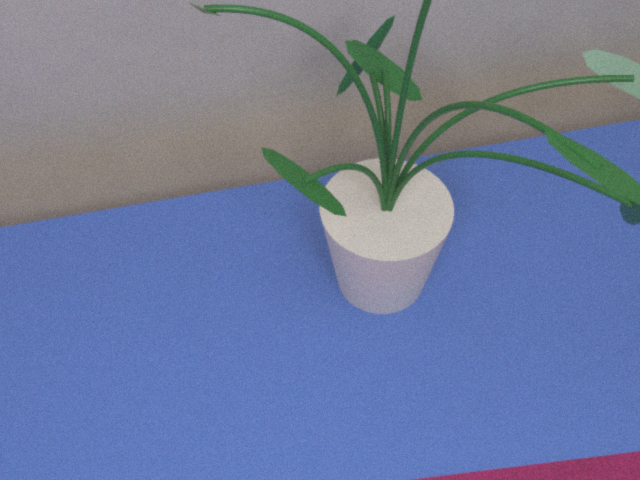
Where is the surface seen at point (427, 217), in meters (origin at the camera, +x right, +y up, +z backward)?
(0.068, 0.014, -0.594)

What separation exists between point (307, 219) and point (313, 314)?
8.4 cm

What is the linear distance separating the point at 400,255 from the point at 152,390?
18.1 cm

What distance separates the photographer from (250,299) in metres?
0.65

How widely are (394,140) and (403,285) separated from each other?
10.7 cm

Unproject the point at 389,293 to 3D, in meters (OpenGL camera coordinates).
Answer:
(0.045, -0.035, -0.613)

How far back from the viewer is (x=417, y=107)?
78.2 centimetres

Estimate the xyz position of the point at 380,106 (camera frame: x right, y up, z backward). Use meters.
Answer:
(0.036, 0.080, -0.568)

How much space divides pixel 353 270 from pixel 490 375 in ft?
0.37

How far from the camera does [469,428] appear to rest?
0.59 m

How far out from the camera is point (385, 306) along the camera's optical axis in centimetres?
63.1

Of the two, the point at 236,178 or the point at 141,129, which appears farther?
the point at 236,178

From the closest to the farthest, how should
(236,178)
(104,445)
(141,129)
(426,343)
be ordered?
(104,445) < (426,343) < (141,129) < (236,178)

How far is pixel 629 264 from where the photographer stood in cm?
66.8

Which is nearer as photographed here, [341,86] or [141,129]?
[341,86]

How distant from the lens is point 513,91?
518 mm

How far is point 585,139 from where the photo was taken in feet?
2.44

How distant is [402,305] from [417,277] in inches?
1.45

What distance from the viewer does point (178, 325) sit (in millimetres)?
636

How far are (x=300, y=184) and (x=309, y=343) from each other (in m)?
0.15

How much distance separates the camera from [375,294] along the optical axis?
2.021ft

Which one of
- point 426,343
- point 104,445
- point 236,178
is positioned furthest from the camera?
point 236,178
